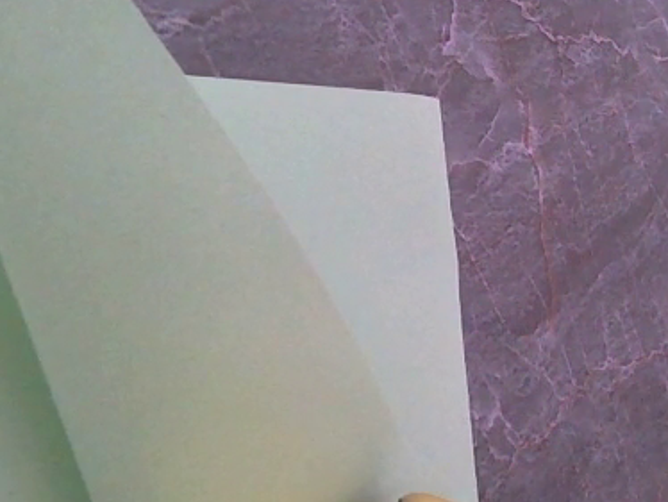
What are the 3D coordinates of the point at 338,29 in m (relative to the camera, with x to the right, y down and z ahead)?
(0.001, -0.032, 0.104)

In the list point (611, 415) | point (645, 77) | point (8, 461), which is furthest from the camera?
point (645, 77)

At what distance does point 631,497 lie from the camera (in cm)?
14.0

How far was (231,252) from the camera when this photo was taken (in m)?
0.081

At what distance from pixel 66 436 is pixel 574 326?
9.5 centimetres

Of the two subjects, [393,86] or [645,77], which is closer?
[393,86]

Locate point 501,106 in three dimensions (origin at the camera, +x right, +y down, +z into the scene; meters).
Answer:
(0.030, -0.026, 0.126)

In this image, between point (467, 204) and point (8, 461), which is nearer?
point (8, 461)

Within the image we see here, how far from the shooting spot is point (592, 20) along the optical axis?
5.82 inches

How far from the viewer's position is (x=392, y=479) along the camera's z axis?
0.310ft

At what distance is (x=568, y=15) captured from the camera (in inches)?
5.61

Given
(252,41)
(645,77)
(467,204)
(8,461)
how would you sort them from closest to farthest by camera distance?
(8,461), (252,41), (467,204), (645,77)

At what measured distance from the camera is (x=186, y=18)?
8.9cm

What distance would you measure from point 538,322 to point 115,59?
3.35 inches

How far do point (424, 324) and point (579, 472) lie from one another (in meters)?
0.051

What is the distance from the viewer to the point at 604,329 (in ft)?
0.457

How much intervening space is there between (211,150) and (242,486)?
3.8 centimetres

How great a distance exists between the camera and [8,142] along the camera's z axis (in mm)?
70

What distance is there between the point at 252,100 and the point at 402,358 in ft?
0.136

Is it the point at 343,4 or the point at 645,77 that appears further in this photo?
the point at 645,77

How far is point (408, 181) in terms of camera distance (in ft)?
0.352

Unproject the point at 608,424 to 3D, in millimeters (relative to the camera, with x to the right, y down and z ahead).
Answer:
(56, 35, 137)

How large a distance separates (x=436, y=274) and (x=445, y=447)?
27 mm
